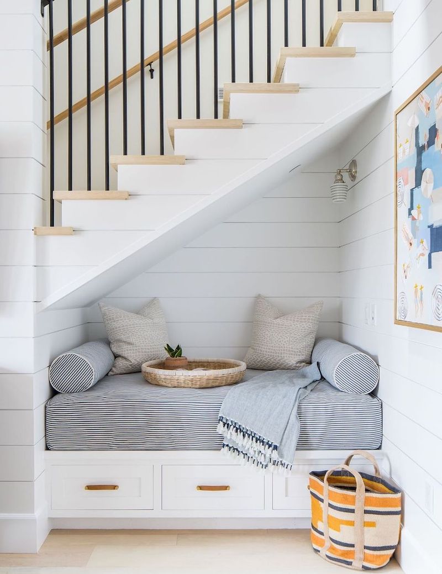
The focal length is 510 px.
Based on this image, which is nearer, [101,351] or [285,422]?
[285,422]

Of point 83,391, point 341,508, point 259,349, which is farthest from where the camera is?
point 259,349

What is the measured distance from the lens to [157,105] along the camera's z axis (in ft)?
10.6

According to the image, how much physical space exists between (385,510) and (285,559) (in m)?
0.46

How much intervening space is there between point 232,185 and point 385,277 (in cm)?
78

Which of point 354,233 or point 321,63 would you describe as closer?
point 321,63

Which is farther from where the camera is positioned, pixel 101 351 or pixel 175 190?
pixel 101 351

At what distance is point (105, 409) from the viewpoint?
2.25m

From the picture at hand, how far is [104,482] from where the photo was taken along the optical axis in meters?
2.27

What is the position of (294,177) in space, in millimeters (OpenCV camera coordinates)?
(452, -678, 3129)

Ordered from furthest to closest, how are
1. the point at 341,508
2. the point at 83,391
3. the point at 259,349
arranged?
the point at 259,349
the point at 83,391
the point at 341,508

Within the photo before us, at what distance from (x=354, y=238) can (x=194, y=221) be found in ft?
3.04

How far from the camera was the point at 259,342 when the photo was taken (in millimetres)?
2951

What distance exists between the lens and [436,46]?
1.71m

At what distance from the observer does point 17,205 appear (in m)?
2.15

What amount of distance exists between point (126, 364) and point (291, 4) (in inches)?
97.4

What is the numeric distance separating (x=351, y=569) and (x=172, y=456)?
85cm

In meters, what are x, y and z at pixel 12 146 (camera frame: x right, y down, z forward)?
(-0.88, -0.59, 2.14)

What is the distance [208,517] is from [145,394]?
626 millimetres

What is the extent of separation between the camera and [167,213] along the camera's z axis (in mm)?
2176

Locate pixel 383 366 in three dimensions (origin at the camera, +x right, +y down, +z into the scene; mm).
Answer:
(722, 354, 2260)

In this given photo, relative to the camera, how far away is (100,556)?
210cm

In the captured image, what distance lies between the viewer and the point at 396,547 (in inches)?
80.9
